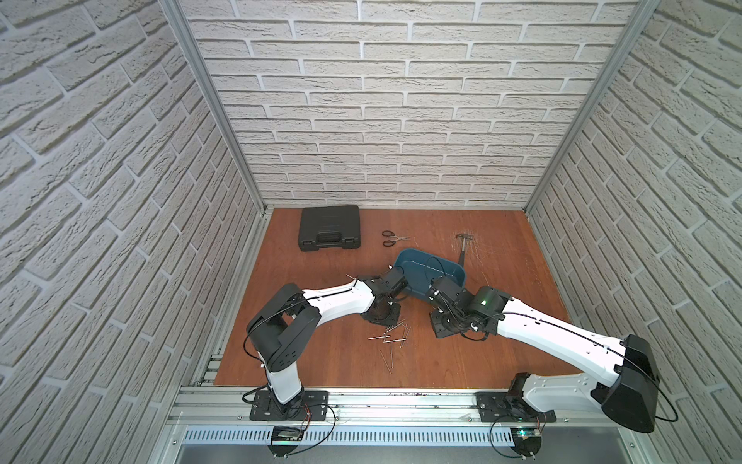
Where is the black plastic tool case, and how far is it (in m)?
(321, 226), 1.105 m
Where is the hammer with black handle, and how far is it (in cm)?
(465, 237), 112.2 cm
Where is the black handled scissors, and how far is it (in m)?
(388, 243), 1.111 m
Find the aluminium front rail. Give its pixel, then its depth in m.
(383, 409), 0.768 m
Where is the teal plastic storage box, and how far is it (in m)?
(421, 268), 1.041 m
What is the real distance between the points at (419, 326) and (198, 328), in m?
0.68
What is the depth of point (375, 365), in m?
0.83
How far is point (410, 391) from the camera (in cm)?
79.3
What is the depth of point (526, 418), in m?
0.66
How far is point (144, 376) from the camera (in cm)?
65.8
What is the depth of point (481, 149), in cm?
105.1
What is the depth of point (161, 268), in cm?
69.9
